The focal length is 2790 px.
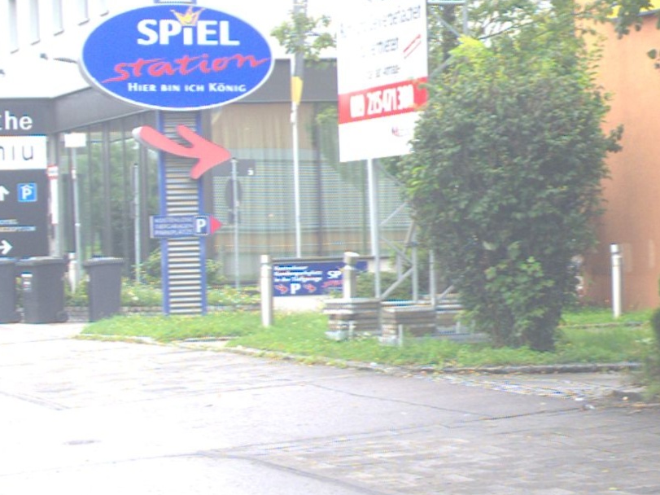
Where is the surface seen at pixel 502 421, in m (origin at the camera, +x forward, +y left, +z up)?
(19.03, -1.18, -1.18)

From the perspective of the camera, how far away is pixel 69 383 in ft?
89.8

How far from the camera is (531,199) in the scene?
24362 mm

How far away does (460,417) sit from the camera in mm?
19576

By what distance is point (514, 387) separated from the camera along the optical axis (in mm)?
21878

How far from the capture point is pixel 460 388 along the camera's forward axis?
877 inches

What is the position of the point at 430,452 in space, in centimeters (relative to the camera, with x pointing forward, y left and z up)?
(1692, -61, -124)

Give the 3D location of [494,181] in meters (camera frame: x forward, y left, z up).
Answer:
(24.63, -1.45, 0.58)

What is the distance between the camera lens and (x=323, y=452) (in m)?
17.6

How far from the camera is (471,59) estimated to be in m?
29.3

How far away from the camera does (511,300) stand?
24948mm

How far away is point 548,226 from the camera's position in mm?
24602
